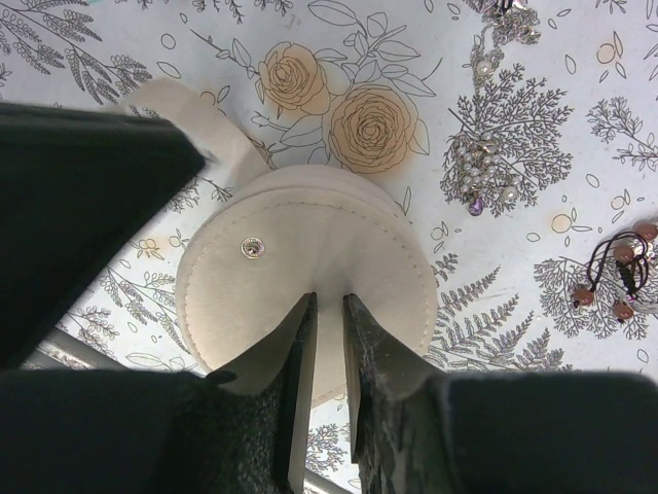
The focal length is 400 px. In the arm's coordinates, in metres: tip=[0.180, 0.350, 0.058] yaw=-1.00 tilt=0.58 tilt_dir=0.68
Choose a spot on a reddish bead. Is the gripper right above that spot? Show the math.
Reddish bead: pixel (643, 228)
Where the gripper would land: (330, 301)
Gap right in the picture ≈ 0.140 m
Gap up in the picture ≈ 0.017 m
Picture right, in the arm's axes = (cos(yaw), sin(yaw)) = (cos(-1.00), sin(-1.00)) = (0.540, -0.841)
Picture up, in the arm's axes = (-sin(yaw), cos(yaw)) = (0.841, 0.540)
Move = gap right · picture right + gap up · picture up = 0.140 · (0.540, -0.841) + 0.017 · (0.841, 0.540) = (0.090, -0.109) m
Target = tip + move = (0.180, 0.350) + (0.090, -0.109) = (0.270, 0.241) m
Length of the move = √(0.090² + (-0.109)²) = 0.141 m
Lined up (within 0.02 m)? 0.141 ≥ 0.02, so no
